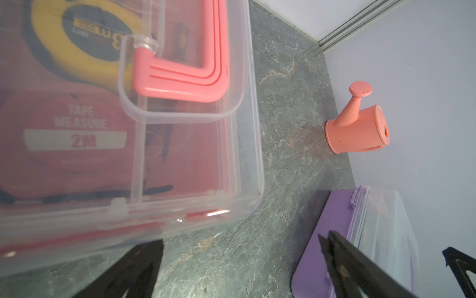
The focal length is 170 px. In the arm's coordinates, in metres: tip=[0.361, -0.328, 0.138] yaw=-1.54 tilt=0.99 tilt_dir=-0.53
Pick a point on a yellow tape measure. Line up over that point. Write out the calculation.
Yellow tape measure: at (67, 18)
Going straight down, the gripper lands at: (171, 225)
Error right in the picture ≈ -0.114 m
Error up in the picture ≈ 0.156 m
Picture right, in the arm's axes = (cos(yaw), sin(yaw)) = (cos(-1.54), sin(-1.54)) = (0.031, -1.000)
Picture up, in the arm's axes = (-sin(yaw), cos(yaw)) = (1.000, 0.031)
Move = error right × picture right + error up × picture up = -0.114 × (0.031, -1.000) + 0.156 × (1.000, 0.031) = (0.152, 0.119) m
Target = tip + move = (0.361, -0.328) + (0.152, 0.119) = (0.513, -0.209) m
Length of the move = √(0.152² + 0.119²) = 0.193 m
Lined up before the move (within 0.02 m)? 0.193 ≥ 0.02, so no
